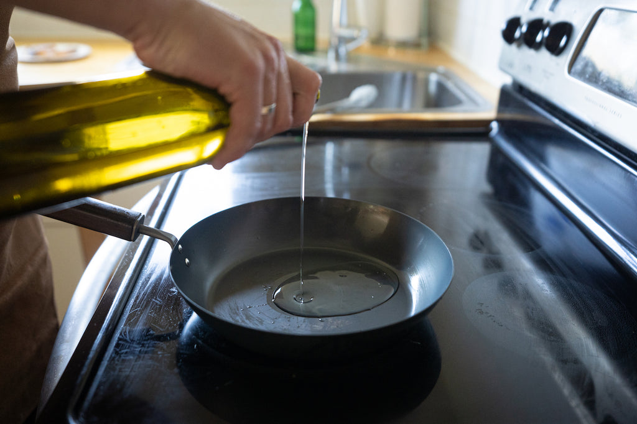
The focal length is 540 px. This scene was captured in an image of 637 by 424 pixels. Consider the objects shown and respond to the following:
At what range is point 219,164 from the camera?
1.55 ft

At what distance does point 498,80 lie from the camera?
1.31 metres

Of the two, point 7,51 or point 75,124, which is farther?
point 7,51

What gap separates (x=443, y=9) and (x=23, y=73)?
1239mm

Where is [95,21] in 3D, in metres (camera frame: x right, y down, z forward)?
(-0.17, -0.14, 0.40)

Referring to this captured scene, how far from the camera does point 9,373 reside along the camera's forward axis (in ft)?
2.12

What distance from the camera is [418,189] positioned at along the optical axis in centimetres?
78

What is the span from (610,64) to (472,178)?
259mm

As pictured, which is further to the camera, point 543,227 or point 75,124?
point 543,227

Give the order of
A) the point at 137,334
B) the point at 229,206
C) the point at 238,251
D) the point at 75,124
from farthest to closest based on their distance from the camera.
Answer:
the point at 229,206 > the point at 238,251 > the point at 137,334 > the point at 75,124

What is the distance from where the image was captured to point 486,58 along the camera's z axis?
4.50ft

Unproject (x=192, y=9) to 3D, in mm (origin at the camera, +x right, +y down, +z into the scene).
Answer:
(-95, -152, 407)

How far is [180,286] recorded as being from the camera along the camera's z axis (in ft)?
1.47

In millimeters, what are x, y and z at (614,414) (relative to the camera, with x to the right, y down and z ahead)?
(213, 145, 389)

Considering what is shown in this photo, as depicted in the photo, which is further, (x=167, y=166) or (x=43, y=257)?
(x=43, y=257)

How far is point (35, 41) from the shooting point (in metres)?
1.83

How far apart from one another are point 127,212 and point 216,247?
108 mm

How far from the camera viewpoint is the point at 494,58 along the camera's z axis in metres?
1.32

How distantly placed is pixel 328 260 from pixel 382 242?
0.06 m

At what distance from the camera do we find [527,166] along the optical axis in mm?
829

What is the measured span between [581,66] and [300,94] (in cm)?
41

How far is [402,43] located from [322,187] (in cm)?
114

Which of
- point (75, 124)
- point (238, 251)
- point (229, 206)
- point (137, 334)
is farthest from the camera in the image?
point (229, 206)
